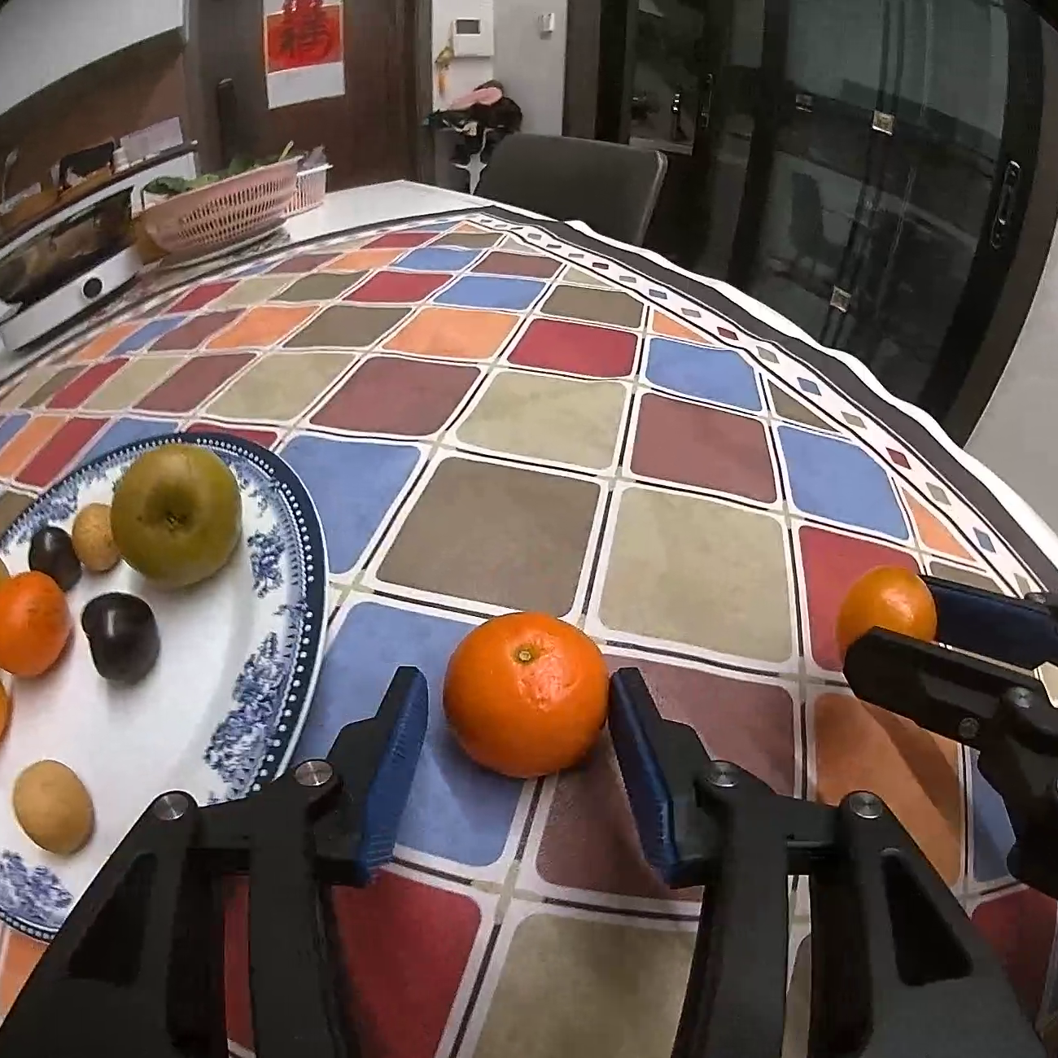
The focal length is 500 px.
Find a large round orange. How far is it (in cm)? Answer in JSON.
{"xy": [524, 699], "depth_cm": 10.2}
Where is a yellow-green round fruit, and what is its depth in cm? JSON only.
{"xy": [177, 509], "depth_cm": 12.9}
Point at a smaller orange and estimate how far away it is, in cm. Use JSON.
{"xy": [890, 596], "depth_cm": 10.1}
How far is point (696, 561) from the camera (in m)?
0.167
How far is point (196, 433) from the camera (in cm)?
19.1
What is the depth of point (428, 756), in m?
0.122
